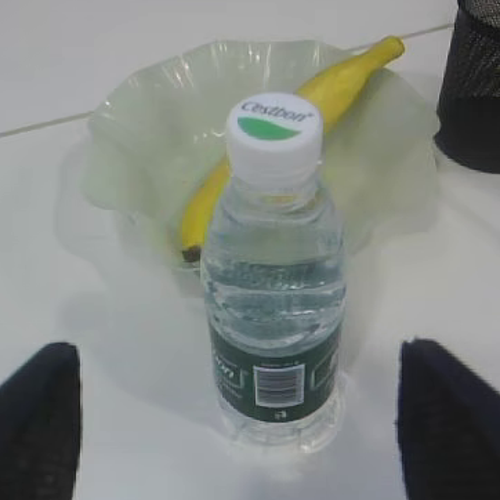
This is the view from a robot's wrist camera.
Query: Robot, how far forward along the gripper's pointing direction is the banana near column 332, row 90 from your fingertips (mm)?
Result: 338 mm
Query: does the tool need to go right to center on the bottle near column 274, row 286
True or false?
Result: true
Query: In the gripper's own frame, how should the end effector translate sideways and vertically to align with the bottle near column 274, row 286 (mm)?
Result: 14 mm to the right / 44 mm down
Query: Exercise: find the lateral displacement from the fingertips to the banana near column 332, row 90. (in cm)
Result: 6.3 cm to the right
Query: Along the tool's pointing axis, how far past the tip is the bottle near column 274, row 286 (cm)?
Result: 12.2 cm
